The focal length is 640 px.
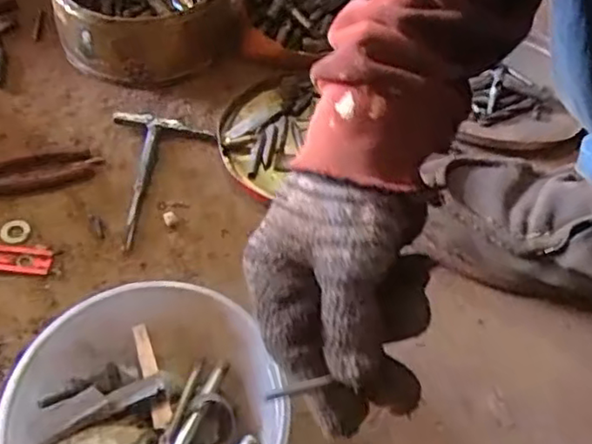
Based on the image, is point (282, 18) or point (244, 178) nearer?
point (244, 178)

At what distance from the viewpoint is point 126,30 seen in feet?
1.902

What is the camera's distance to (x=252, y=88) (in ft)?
2.163

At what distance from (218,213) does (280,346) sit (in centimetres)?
24.3

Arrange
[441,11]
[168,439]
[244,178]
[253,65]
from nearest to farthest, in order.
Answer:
[441,11], [168,439], [244,178], [253,65]

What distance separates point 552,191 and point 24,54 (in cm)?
51.7

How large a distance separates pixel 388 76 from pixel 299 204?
0.263ft

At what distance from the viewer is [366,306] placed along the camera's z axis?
33.5cm

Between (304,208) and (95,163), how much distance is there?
309mm

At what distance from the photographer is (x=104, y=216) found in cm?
55.5

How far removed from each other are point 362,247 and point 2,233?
335mm

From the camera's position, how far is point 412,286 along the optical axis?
0.361 metres

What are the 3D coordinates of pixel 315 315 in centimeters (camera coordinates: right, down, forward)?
(1.0, 4.9, 34.7)

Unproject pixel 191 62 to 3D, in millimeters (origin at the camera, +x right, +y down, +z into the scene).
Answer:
(-107, -162, 637)

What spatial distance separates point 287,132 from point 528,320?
272mm

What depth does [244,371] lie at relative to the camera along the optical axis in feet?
1.451

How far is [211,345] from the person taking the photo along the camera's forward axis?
0.456 m

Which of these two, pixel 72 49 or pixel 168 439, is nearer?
pixel 168 439

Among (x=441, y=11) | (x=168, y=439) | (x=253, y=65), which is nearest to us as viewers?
(x=441, y=11)

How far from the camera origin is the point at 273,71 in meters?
0.664

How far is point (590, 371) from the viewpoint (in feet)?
1.669

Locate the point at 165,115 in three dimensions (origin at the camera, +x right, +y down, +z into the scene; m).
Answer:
(-0.130, -0.106, 0.627)

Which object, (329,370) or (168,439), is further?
(168,439)
